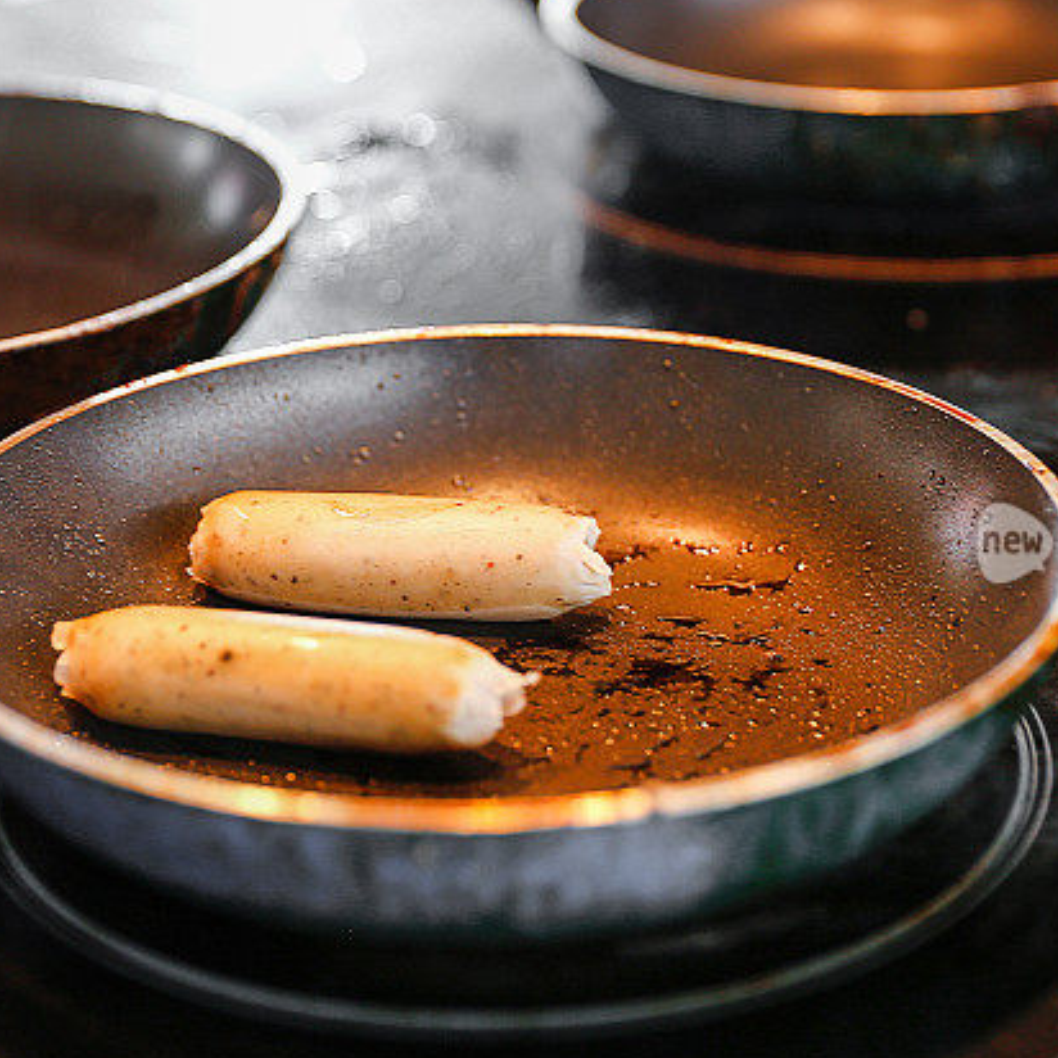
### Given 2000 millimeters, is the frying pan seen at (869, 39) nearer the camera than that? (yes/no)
Yes.

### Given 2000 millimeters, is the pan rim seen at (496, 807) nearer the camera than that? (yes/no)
Yes.

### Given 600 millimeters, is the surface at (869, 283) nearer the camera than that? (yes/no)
No.

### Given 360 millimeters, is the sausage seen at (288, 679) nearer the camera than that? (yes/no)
No.

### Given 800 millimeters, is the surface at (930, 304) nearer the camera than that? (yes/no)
No.

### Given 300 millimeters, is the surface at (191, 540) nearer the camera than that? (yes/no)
No.

